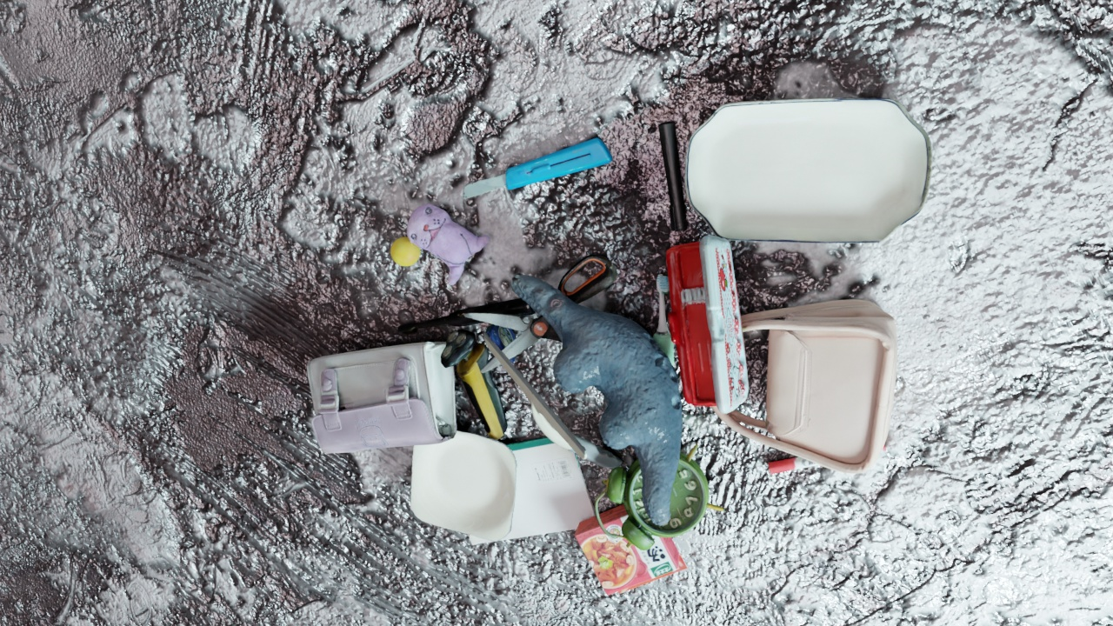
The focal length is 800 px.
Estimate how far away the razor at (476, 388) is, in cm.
111.8
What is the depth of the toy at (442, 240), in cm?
107.0
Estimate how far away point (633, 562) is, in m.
1.101
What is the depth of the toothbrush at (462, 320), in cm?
110.8
